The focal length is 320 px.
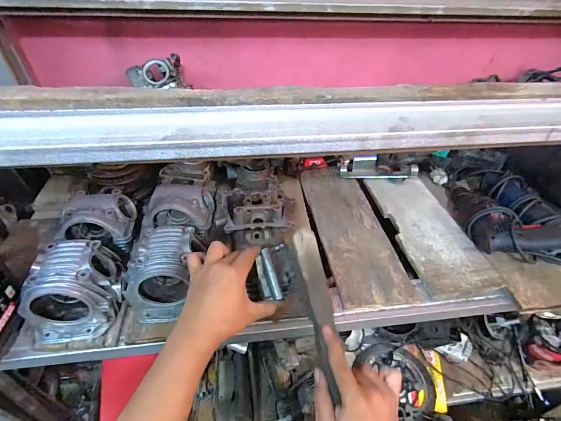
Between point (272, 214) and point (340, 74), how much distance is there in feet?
1.730

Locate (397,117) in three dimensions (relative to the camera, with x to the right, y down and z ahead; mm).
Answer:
(108, -85, 296)

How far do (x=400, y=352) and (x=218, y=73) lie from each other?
106.1 cm

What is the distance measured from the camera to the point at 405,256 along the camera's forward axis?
0.662 meters

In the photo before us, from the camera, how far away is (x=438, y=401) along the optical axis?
0.970 m

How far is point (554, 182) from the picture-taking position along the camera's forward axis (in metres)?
0.718

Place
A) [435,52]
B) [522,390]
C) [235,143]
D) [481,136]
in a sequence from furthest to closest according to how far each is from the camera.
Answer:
[522,390] → [435,52] → [481,136] → [235,143]

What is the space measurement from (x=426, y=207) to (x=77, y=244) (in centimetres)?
72.3

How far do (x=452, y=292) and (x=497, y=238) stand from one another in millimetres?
142

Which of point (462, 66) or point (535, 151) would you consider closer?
point (535, 151)

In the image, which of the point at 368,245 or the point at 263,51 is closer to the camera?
the point at 368,245

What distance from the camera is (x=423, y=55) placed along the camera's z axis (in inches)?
34.61

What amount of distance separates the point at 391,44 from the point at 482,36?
24.1cm

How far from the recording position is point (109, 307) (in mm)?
502

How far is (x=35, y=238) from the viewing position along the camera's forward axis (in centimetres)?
64.4

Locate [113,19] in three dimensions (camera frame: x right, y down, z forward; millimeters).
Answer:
(-370, -422, 723)

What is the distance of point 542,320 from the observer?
39.38 inches

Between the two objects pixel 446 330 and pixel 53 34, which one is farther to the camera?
pixel 446 330

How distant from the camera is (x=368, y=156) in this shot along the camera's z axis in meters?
0.871

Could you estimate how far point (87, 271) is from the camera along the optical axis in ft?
1.609

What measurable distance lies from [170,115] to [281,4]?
0.528 meters

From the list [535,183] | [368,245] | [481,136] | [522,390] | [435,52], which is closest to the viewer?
[481,136]

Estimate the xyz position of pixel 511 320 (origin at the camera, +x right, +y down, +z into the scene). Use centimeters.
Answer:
(76.7, 36.6, 105.9)
